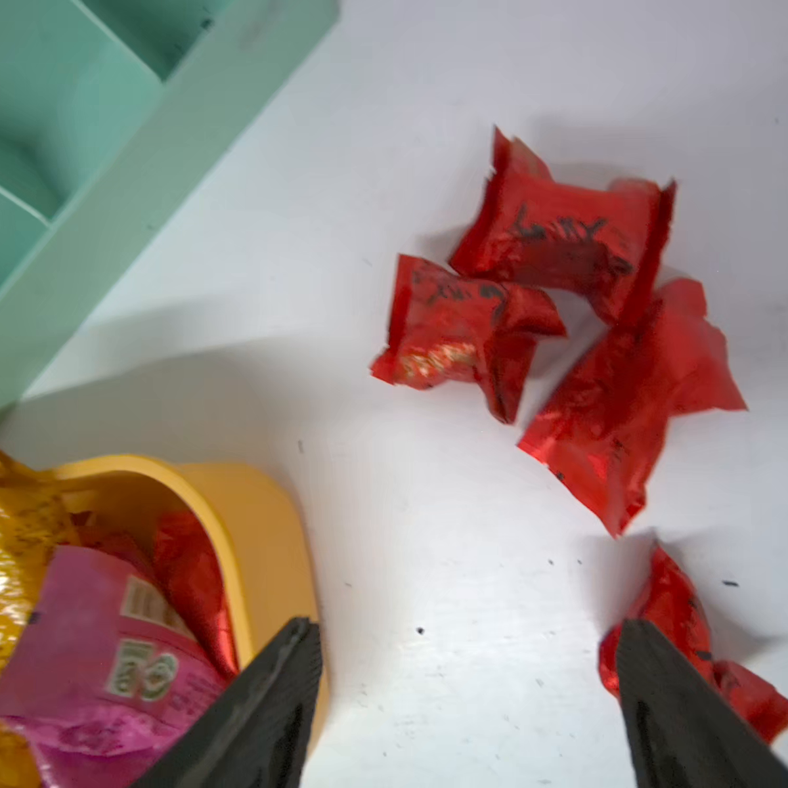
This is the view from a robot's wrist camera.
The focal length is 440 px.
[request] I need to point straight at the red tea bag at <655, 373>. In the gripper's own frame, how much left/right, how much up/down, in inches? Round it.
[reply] right: 3 in, then up: 1 in
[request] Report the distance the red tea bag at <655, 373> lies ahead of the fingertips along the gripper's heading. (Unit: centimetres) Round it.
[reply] around 8 cm
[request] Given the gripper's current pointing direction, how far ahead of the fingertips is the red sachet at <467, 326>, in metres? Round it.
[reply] around 0.09 m
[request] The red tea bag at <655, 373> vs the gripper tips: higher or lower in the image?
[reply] higher
